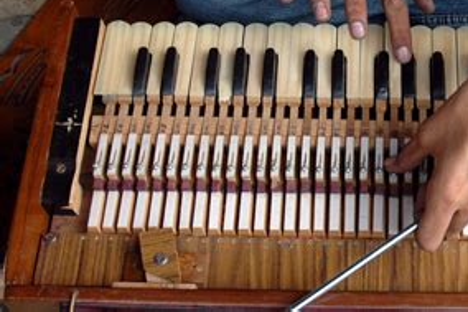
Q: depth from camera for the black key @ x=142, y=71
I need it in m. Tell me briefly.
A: The range from the camera to the black key @ x=142, y=71 is 1.276 m.
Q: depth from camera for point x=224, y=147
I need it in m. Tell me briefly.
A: The range from the camera to point x=224, y=147 is 1.243 m.
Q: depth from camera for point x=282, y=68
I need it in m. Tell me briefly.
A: The range from the camera to point x=282, y=68 is 1.289 m.
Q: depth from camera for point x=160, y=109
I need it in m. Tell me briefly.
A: The range from the camera to point x=160, y=109 is 1.280 m.
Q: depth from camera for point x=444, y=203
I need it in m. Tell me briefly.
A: The range from the camera to point x=444, y=203 is 1.124 m.
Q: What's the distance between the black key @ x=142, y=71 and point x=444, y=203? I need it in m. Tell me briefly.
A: Between the black key @ x=142, y=71 and point x=444, y=203, the distance is 0.329 m.
